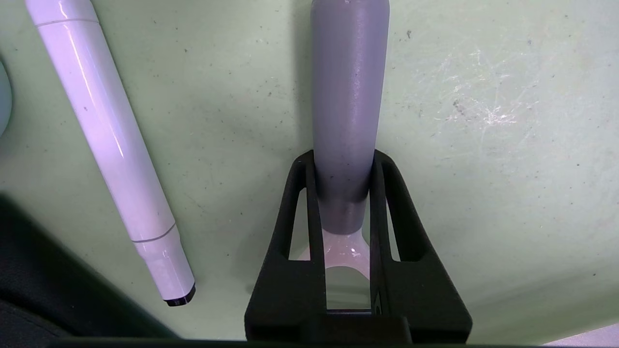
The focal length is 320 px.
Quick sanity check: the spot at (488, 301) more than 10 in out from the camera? No
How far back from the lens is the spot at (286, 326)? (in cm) About 6.9 cm
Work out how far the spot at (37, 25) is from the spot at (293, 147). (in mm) About 93 mm
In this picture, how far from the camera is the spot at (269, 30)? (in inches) About 4.2 in
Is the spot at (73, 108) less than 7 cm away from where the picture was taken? No
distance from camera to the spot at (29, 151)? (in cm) About 12.9 cm
